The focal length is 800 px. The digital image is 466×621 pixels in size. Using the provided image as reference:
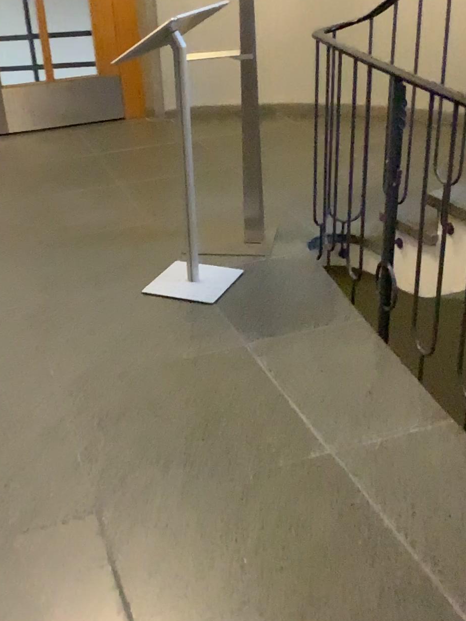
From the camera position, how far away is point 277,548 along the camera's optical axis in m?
1.96

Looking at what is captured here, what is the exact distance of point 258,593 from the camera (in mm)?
1832

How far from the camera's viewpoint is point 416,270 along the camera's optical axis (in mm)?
3103

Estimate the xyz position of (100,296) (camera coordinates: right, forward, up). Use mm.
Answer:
(-544, 3242, 57)

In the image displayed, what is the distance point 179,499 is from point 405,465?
633 millimetres

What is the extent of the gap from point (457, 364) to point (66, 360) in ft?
4.33

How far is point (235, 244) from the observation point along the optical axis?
3.62m

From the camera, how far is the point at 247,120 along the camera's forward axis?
3.46 m

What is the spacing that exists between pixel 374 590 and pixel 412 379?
35.4 inches

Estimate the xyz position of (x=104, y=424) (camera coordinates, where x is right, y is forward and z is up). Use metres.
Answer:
(-0.40, 2.45, -0.35)

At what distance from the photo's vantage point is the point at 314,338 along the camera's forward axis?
2.87m

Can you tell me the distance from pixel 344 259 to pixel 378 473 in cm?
145

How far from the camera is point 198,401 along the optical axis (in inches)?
100

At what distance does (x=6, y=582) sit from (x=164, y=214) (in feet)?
8.15

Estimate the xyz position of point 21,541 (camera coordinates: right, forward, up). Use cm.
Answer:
(-54, 200, -59)

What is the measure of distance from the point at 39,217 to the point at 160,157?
3.56 feet

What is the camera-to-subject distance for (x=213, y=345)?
112 inches

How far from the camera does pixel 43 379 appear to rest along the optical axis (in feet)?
8.83
